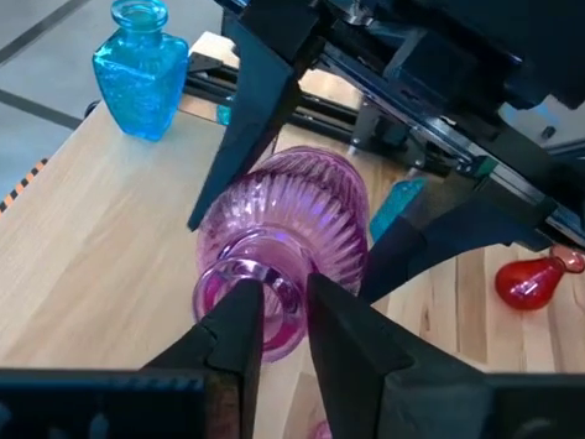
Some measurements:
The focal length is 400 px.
3D distance between pixel (105, 141) and pixel (45, 231) (inches) = 4.6
deeper object, pixel (105, 141) vs pixel (84, 286) = pixel (105, 141)
farther from camera (pixel (45, 231) vs pixel (401, 260)) = pixel (45, 231)
nearest pick (pixel (465, 338), pixel (405, 359)) = pixel (405, 359)
